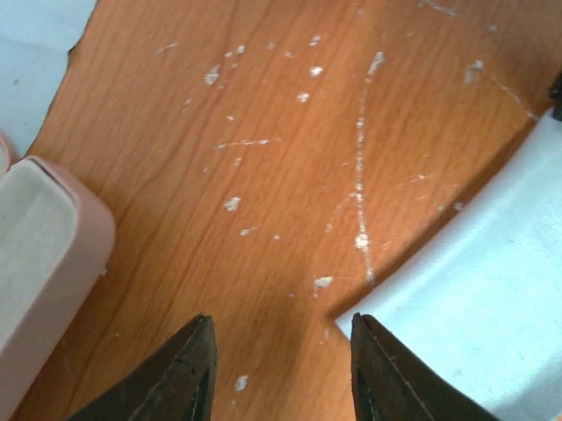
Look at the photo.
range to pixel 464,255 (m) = 0.125
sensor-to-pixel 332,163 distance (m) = 0.135
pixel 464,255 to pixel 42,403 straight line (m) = 0.172
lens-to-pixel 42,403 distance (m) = 0.134
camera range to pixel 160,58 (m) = 0.149
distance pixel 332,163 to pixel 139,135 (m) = 0.082
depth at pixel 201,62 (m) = 0.147
